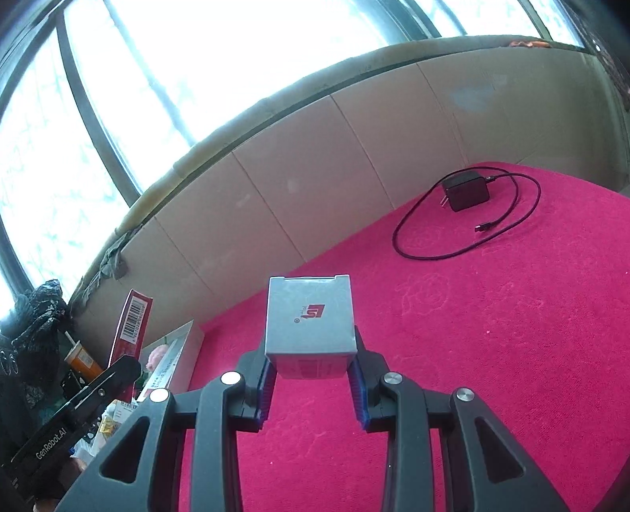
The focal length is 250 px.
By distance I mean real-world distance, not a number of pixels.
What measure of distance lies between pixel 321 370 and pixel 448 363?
0.439 feet

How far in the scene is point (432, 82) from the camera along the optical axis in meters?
0.354

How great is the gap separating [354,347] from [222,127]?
18.13 inches

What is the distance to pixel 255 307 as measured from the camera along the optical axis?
0.430 meters

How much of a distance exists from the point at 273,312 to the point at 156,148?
0.690m

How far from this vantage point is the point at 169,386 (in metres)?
0.277

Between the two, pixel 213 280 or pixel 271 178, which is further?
pixel 213 280

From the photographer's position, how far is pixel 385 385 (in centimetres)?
7.0

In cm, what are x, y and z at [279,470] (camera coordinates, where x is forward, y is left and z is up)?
(15.0, 3.0, -18.4)

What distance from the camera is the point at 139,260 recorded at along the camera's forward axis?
0.430 m

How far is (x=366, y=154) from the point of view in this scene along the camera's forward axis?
40.7cm

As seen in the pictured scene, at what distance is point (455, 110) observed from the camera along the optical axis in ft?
1.239

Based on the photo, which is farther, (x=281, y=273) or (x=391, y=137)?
(x=281, y=273)

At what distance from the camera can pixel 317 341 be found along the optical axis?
8.0 cm

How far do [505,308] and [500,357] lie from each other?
0.050 metres

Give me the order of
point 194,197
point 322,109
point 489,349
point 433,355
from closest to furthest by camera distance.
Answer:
point 489,349 → point 433,355 → point 322,109 → point 194,197

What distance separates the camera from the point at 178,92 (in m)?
0.478

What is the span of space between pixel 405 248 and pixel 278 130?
0.281 meters

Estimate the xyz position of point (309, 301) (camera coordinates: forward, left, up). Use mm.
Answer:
(89, 2, -17)

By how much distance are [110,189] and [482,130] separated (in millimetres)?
1028

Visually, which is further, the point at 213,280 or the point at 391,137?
the point at 213,280

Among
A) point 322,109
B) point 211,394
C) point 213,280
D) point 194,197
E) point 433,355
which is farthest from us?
point 213,280

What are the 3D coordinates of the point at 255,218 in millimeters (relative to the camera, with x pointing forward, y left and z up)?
(429, 107, 68)
